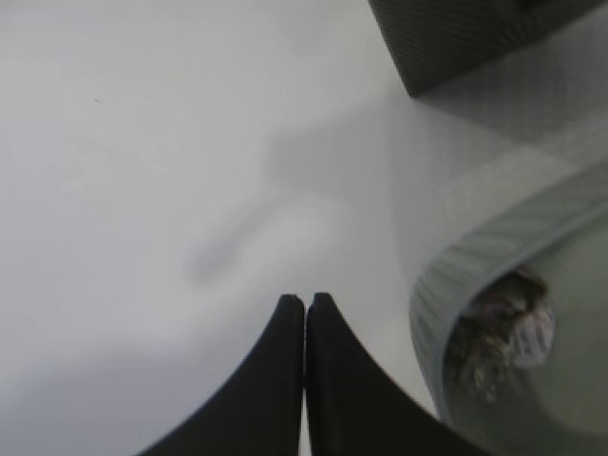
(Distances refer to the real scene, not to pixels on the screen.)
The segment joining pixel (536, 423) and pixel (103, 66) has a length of 10.4 inches.
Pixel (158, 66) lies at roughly 8.6 inches from the camera.
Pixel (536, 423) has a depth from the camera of 8.7 inches.
